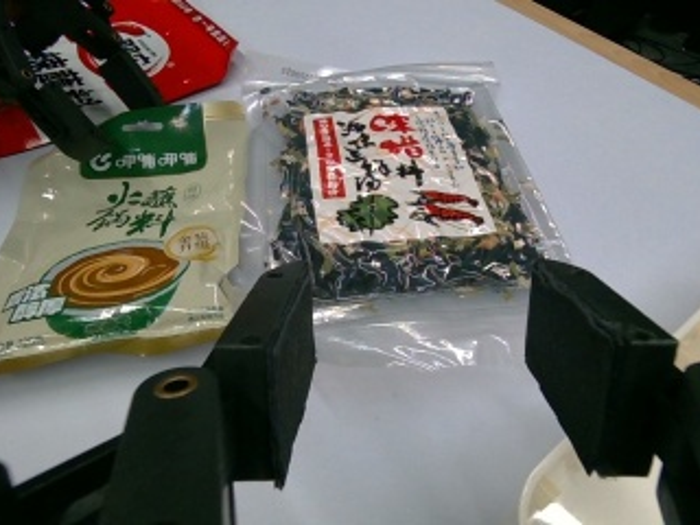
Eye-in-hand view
lens-to-spot at column 622, row 90 distance (cm): 37.6
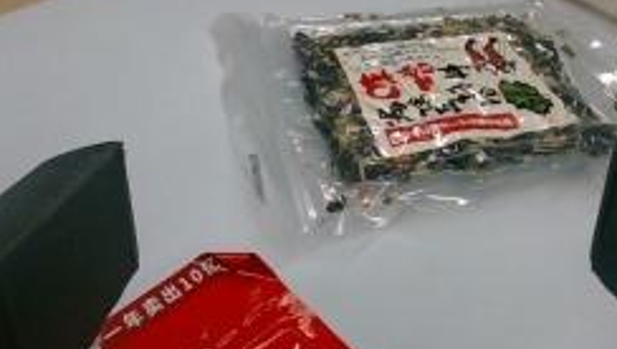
lens-to-spot at column 165, row 271 distance (cm): 25.4
